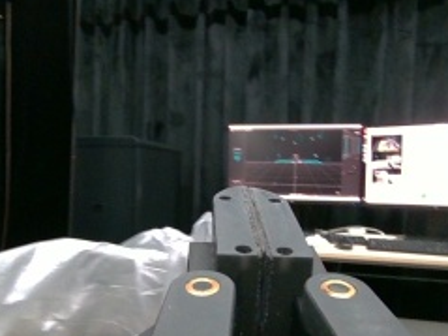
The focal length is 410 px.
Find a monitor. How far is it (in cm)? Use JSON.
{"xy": [298, 160], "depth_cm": 184.8}
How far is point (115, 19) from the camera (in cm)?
232.0
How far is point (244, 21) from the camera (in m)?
2.146
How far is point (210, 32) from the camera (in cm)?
218.8
